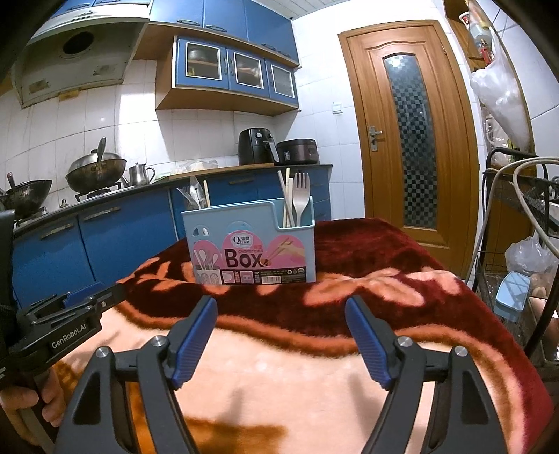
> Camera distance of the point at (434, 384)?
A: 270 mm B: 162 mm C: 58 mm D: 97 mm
D
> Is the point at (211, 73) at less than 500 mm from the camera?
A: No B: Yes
A
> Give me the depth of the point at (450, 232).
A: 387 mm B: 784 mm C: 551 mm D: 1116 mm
D
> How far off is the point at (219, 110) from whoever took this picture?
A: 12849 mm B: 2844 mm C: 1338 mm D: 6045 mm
C
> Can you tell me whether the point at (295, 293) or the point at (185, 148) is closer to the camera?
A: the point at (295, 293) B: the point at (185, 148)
A
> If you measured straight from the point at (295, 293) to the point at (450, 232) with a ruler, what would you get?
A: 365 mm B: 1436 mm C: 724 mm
B
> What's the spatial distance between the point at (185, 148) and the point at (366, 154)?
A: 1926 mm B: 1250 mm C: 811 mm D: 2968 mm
B
